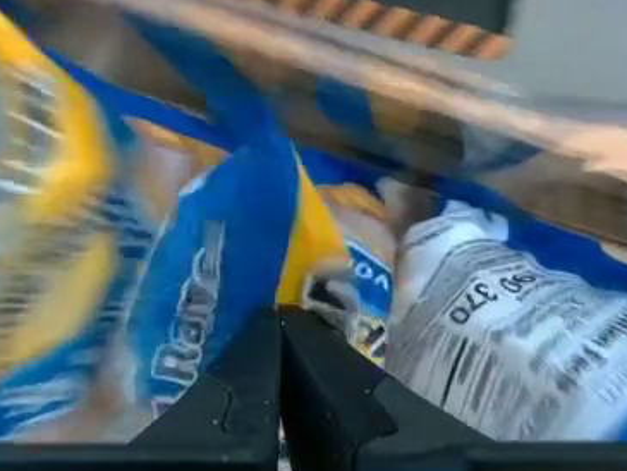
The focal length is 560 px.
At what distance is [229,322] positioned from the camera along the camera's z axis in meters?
0.122

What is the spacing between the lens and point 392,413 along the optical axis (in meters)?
0.066

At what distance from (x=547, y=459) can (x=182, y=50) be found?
180 mm

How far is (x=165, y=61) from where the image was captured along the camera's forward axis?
0.187 meters

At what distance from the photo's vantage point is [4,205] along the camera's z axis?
4.67 inches

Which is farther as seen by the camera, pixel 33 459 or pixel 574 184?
pixel 574 184

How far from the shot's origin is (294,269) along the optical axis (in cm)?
12.4

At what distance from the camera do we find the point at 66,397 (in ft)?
0.427

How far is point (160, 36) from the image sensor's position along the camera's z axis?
0.613ft

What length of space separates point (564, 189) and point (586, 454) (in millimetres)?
179

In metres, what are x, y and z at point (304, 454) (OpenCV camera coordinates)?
(-0.002, 0.033, 0.085)

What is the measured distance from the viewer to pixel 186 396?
6.7 cm

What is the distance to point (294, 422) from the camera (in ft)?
0.292

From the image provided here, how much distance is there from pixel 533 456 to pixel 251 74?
172 millimetres

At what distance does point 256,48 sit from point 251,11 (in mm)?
16

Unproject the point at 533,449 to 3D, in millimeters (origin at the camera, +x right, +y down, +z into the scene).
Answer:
(14, 14, 38)

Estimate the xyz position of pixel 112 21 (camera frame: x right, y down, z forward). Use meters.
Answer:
(-0.070, -0.075, 0.185)

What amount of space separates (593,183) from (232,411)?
0.174 meters

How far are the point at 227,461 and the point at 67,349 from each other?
4.33 inches
